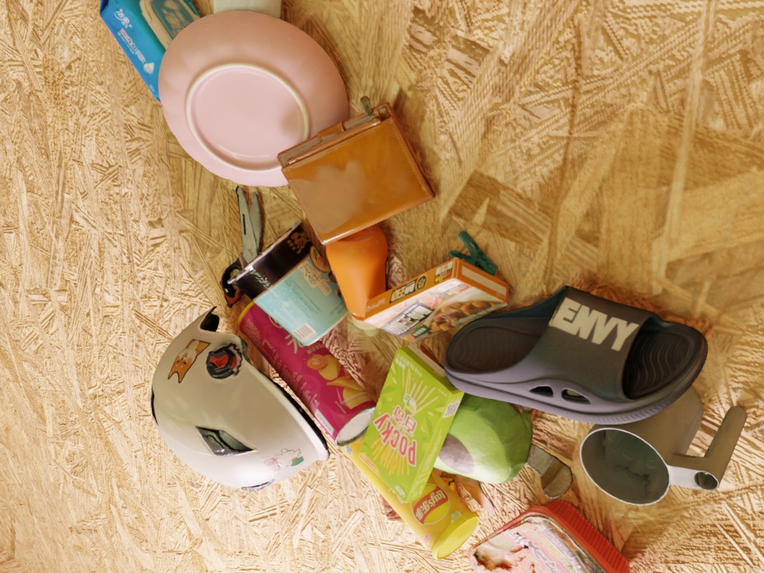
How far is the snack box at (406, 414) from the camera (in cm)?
82.9
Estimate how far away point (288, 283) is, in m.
0.85
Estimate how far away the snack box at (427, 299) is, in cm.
80.0
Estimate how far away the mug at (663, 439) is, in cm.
68.6
